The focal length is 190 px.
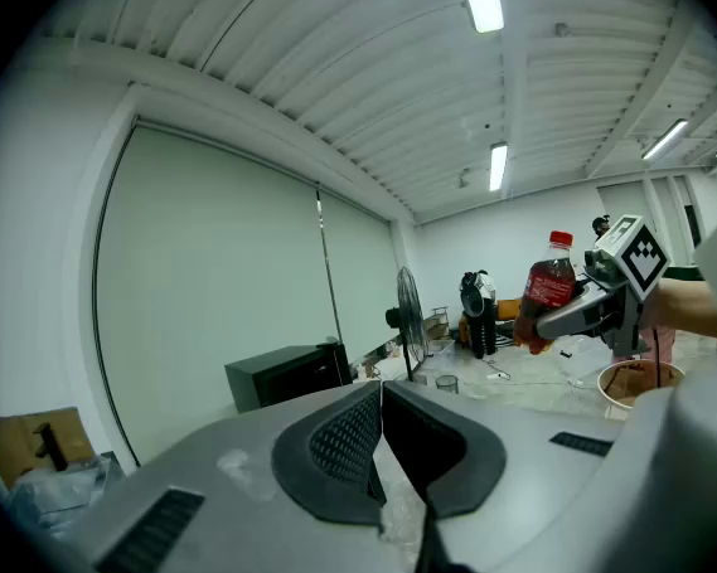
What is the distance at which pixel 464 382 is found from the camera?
6.190 ft

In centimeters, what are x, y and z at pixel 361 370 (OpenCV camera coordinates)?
(1.7, 86.0, 183.6)

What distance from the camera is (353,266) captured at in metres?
2.190

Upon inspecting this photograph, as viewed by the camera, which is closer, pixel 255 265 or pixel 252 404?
pixel 252 404

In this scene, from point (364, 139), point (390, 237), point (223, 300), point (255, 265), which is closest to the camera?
point (223, 300)

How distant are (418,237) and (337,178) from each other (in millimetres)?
2496

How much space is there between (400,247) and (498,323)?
2.239 m

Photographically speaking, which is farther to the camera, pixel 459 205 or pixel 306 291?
pixel 459 205

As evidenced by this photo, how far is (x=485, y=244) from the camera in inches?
124.43

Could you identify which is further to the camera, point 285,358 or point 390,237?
point 390,237

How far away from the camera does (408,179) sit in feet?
8.305

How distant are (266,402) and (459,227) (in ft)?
13.222

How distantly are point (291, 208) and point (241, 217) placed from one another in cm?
50.0

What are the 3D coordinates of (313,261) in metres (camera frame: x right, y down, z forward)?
(-0.413, -0.229, 1.709)

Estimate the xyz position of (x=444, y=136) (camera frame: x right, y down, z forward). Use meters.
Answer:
(0.925, -1.697, 1.682)

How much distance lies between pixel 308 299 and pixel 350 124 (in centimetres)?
167.9

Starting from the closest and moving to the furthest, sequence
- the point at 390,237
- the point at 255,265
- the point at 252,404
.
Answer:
the point at 252,404, the point at 255,265, the point at 390,237

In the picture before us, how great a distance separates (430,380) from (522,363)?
1249 mm

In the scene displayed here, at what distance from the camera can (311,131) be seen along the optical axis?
4.960 ft

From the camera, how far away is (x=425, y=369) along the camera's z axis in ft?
8.124

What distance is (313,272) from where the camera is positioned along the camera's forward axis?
168.6 centimetres

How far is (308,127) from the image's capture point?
1.459 m

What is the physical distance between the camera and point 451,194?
9.993ft
